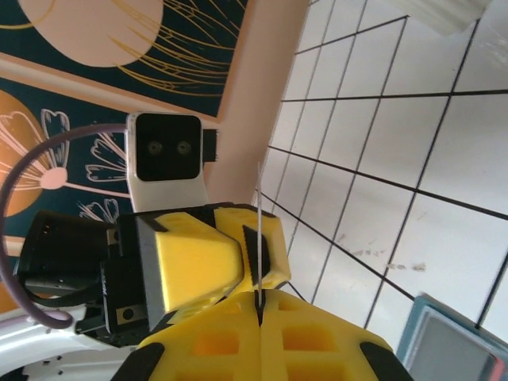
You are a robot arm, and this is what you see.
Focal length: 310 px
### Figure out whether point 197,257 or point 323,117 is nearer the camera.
point 197,257

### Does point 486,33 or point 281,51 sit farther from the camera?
point 281,51

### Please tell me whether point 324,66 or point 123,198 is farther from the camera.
point 123,198

